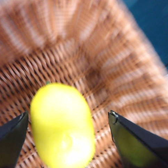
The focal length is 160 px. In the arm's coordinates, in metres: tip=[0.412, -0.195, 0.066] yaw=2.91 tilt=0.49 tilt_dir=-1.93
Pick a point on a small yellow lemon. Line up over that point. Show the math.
Small yellow lemon: at (62, 126)
Where the gripper would land: (69, 116)
Gap right in the image ~ -0.006 m
Gap up in the image ~ -0.006 m
Image right, in the arm's axes = (cos(yaw), sin(yaw)) = (cos(2.91), sin(2.91)) = (-0.973, 0.230)
Image up, in the arm's axes = (-sin(yaw), cos(yaw)) = (-0.230, -0.973)
Move = gap right * image right + gap up * image up = -0.006 * (-0.973, 0.230) + (-0.006) * (-0.230, -0.973) = (0.007, 0.004) m
New position = tip + move = (0.412, -0.195) + (0.007, 0.004) = (0.419, -0.191) m
Distance to move = sqrt(0.007**2 + 0.004**2) = 0.008 m
Lined up already (within 0.02 m)? 0.008 < 0.02, so yes
